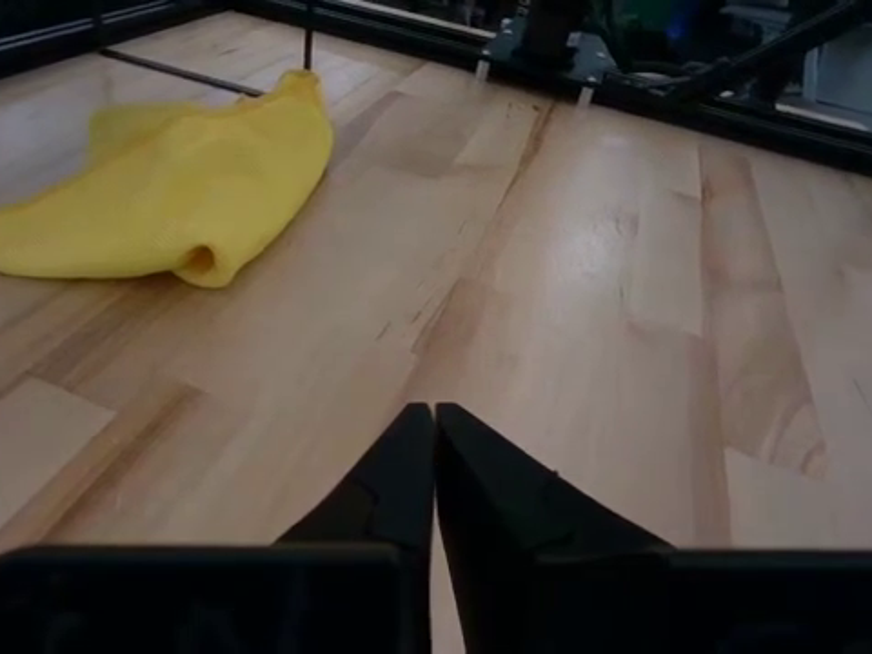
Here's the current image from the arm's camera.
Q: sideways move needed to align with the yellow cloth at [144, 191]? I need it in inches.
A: It's 5.1 inches to the left.
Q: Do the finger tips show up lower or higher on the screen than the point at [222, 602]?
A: The finger tips are higher in the picture.
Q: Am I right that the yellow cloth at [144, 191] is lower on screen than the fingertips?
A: No.
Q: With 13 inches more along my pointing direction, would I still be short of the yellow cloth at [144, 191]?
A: No
